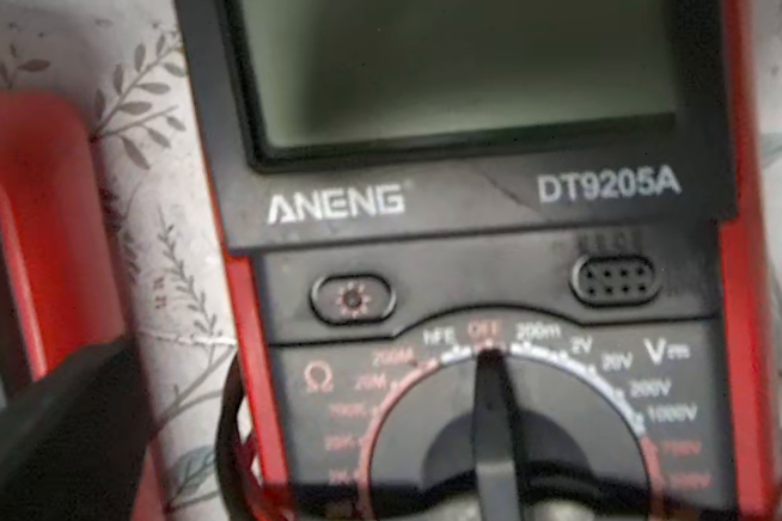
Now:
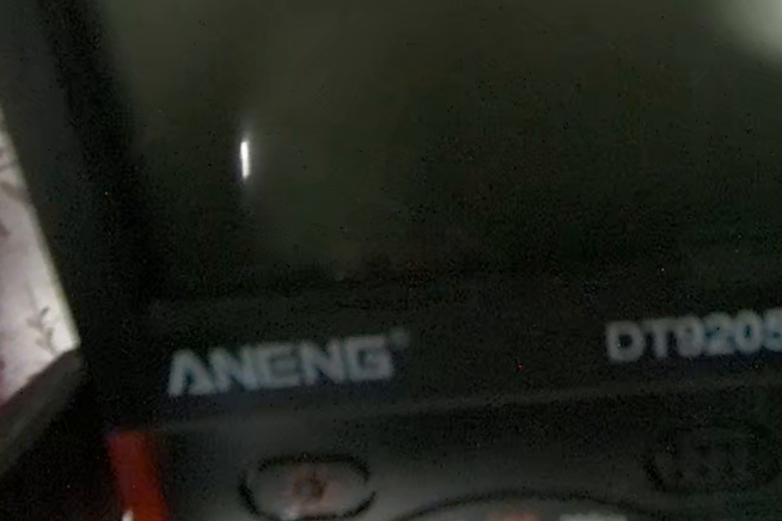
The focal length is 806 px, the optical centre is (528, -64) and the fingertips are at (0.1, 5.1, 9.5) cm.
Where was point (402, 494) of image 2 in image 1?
[413, 304]
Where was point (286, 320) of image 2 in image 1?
[340, 172]
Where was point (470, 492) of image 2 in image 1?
[457, 304]
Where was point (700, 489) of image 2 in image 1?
[607, 304]
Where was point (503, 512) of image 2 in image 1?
[479, 319]
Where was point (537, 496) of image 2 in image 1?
[501, 307]
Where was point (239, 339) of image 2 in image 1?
[311, 186]
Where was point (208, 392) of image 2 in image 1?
[291, 222]
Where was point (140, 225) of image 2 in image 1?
[254, 111]
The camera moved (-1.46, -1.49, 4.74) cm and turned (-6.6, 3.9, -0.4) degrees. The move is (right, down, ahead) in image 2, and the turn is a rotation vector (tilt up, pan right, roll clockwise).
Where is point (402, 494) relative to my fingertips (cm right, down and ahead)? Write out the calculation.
Match in image 1: (413, 304)
Lens distortion: small
With the camera's turn undone = (413, 304) rotated by (6.6, -3.9, 0.4) degrees = (361, 200)
Disparity in y = 200 − 494 = -294 px
Pixels from centre = 200 − (-64) = 264 px
Depth = (focal length × move down − pixels from centre × move ahead) / disparity = (806 × (-1.49) − 264 × 4.74) / (-294) = (-1200.94 − 1251.36) / (-294) = -2452.3 / (-294) = 8.3 cm
Right of the camera ≈ -1.3 cm
Down from the camera ≈ 5.4 cm
From the fingertips = (right, down, depth) − fingertips = (-1.3, 5.4, 8.3) − (0.1, 5.1, 9.5) = (-1.4, 0.3, -1.2) cm
Between the fingers? yes
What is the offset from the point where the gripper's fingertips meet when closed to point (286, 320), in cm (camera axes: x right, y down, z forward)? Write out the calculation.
Match in image 1: (340, 172)
Lens distortion: small
With the camera's turn undone = (340, 172) rotated by (6.6, -3.9, 0.4) degrees = (286, 76)
Disparity in y = 76 − 320 = -244 px
Pixels from centre = 76 − (-64) = 140 px
Depth = (focal length × move down − pixels from centre × move ahead) / disparity = (806 × (-1.49) − 140 × 4.74) / (-244) = (-1200.94 − 663.6) / (-244) = -1864.54 / (-244) = 7.6 cm
Right of the camera ≈ -2.3 cm
Down from the camera ≈ 3.4 cm
From the fingertips = (right, down, depth) − fingertips = (-2.3, 3.4, 7.6) − (0.1, 5.1, 9.5) = (-2.4, -1.7, -1.9) cm
Between the fingers? no
